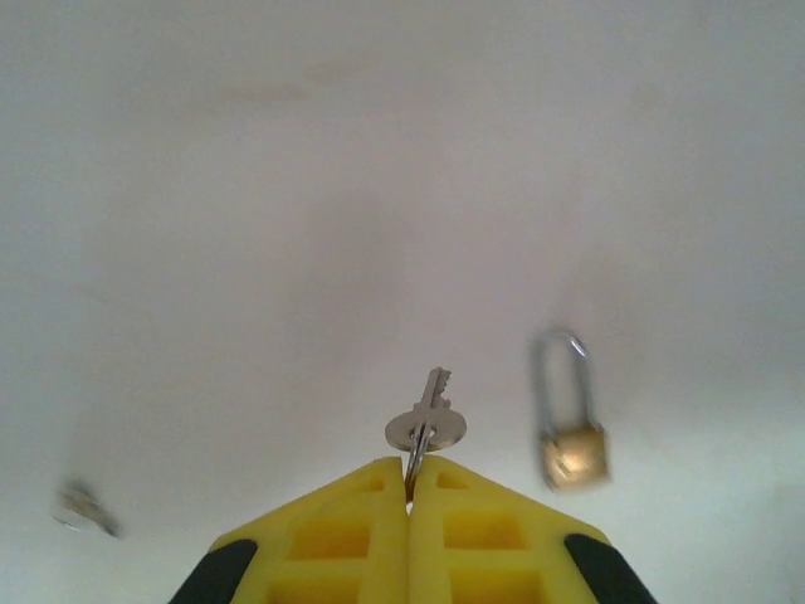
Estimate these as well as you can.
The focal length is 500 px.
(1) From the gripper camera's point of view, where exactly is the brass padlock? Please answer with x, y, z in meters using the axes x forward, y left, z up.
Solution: (0.226, -0.079, -0.069)
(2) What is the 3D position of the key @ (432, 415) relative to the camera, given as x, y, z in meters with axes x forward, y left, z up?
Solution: (0.097, -0.006, -0.023)
